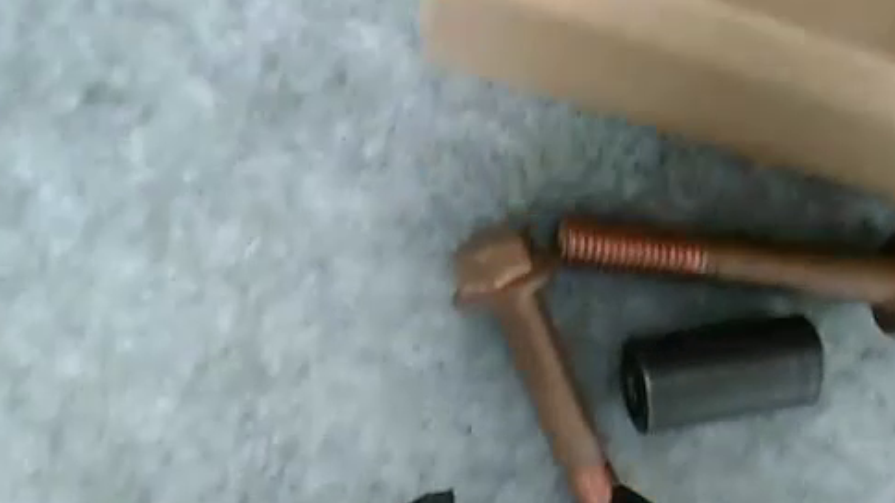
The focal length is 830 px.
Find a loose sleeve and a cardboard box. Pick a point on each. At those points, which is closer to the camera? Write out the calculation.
Loose sleeve: pixel (722, 372), depth ~ 15.1 cm
Cardboard box: pixel (749, 89), depth ~ 9.8 cm
Depths: 9.8 < 15.1
Answer: cardboard box
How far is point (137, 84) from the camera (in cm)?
14.3
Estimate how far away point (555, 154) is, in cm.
15.5
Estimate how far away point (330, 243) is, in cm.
15.3
